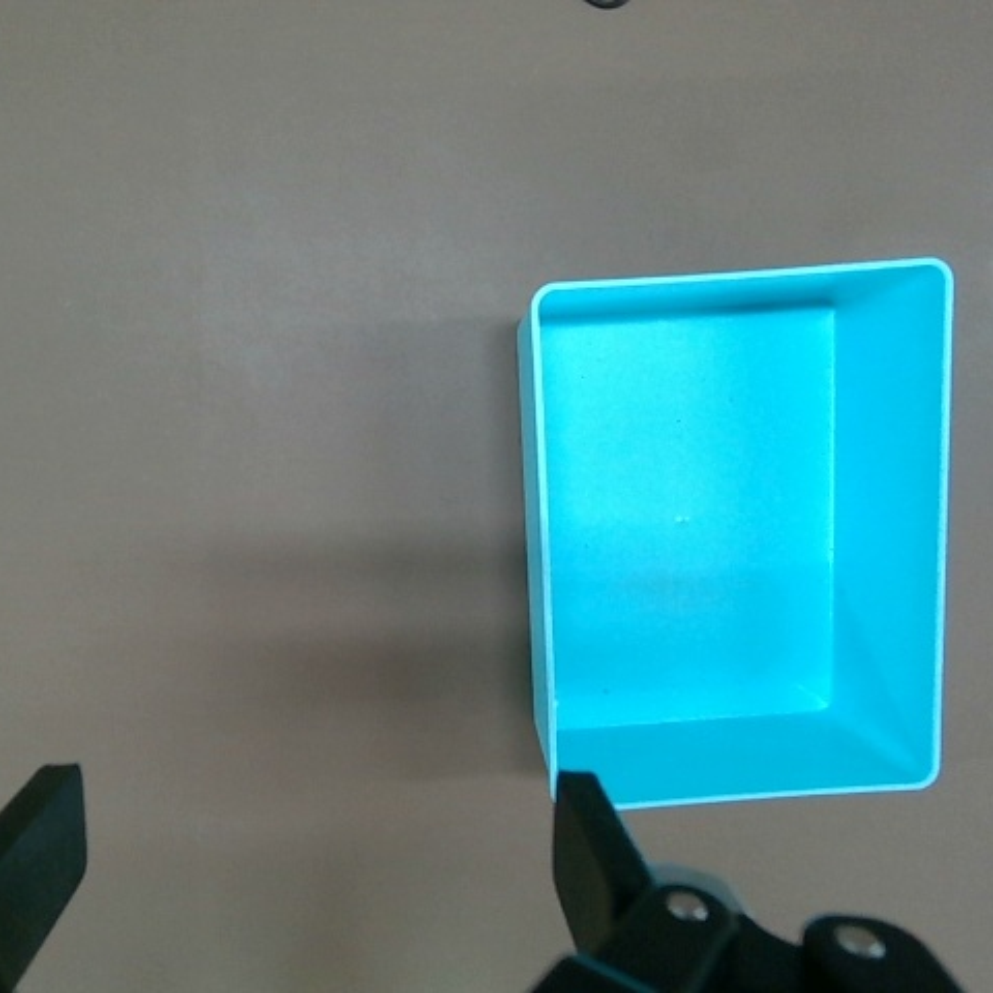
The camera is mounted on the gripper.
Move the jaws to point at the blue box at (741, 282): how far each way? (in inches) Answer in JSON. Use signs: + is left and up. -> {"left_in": -8.8, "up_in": 5.9}
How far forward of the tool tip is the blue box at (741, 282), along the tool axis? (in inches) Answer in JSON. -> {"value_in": 12.3}
